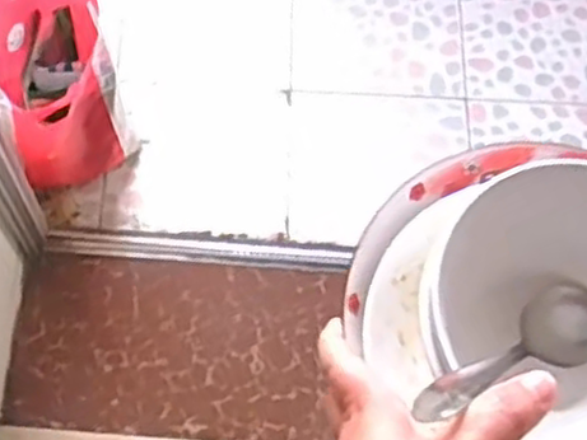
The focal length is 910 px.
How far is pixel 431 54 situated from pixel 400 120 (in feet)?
0.496

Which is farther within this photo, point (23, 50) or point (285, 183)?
point (285, 183)

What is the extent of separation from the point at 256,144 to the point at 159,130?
17.4 cm

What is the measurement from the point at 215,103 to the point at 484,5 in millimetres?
535

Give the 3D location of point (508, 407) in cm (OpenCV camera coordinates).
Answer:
(8.2, 7.1, 36.3)

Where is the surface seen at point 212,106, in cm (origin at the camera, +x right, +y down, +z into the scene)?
(-14.8, -20.6, 161.4)

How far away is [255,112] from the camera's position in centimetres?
160.7

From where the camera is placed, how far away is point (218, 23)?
1.670m

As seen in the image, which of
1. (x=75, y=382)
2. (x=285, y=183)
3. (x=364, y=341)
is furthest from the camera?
(x=285, y=183)

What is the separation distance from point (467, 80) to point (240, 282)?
1.906 ft

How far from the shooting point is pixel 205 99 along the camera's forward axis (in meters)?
1.617

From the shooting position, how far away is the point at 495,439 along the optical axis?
1.167ft

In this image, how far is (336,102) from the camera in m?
1.600

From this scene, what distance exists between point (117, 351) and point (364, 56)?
2.287ft

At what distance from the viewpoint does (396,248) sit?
481 millimetres

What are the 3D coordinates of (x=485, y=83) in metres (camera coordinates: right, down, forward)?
(0.340, -0.246, 1.640)

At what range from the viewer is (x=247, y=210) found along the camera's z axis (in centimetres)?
151.7

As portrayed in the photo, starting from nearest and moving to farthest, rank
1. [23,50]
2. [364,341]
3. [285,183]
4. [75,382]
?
[364,341] < [23,50] < [75,382] < [285,183]

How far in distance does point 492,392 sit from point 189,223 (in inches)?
46.32

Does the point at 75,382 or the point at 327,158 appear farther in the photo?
the point at 327,158

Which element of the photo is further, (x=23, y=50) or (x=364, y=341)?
(x=23, y=50)

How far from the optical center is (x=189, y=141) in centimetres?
158.5

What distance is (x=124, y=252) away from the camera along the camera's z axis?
4.601ft
